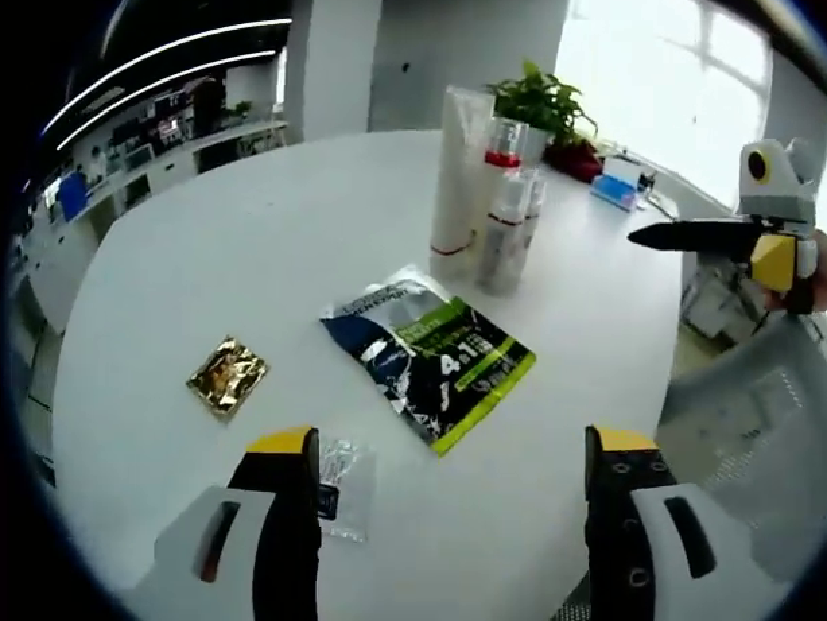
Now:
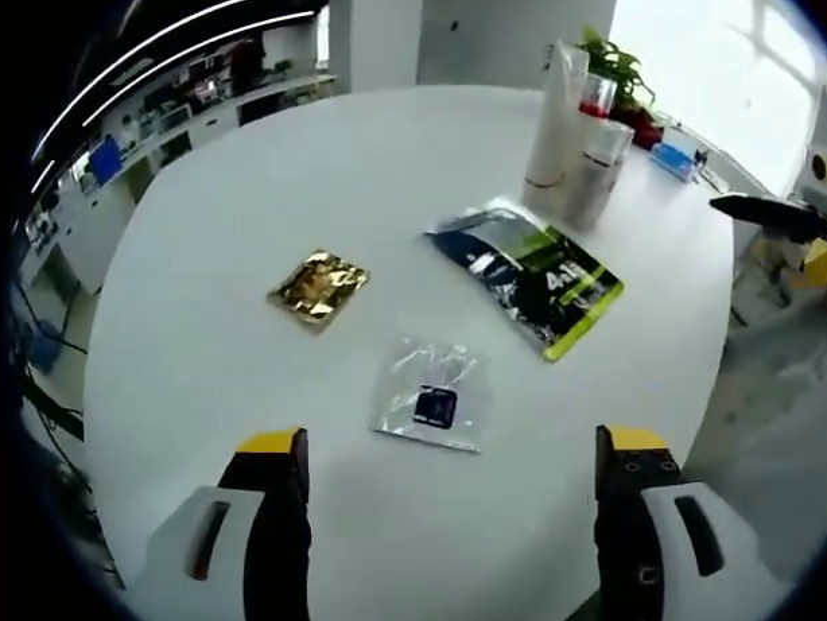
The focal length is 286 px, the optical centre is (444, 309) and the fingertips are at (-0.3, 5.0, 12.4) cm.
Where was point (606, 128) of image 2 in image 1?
[515, 180]
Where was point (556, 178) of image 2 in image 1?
[465, 240]
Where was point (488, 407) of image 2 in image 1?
[369, 503]
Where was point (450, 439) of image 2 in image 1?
[335, 530]
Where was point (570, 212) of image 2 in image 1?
[483, 275]
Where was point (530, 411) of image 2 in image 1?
[413, 506]
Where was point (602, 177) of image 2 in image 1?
[512, 236]
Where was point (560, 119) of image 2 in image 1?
[462, 176]
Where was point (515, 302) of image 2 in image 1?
[405, 391]
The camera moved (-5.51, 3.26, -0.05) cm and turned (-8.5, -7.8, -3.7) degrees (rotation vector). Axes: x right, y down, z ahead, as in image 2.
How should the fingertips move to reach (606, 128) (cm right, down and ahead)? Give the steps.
Same point in image 1: (515, 180)
Lens distortion: too large to triangulate
Depth ≈ 18.8 cm
Right of the camera ≈ 14.7 cm
Down from the camera ≈ -16.3 cm
From the fingertips = (right, down, depth) - fingertips = (14.7, -16.3, 18.8) - (-0.3, 5.0, 12.4) = (15.0, -21.3, 6.4) cm
Between the fingers? no
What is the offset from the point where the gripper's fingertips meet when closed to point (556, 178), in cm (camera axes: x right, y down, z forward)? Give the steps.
Same point in image 1: (465, 240)
Lens distortion: too large to triangulate
Depth ≈ 25.2 cm
Right of the camera ≈ 11.5 cm
Down from the camera ≈ -13.3 cm
From the fingertips = (right, down, depth) - fingertips = (11.5, -13.3, 25.2) - (-0.3, 5.0, 12.4) = (11.8, -18.3, 12.8) cm
Between the fingers? no
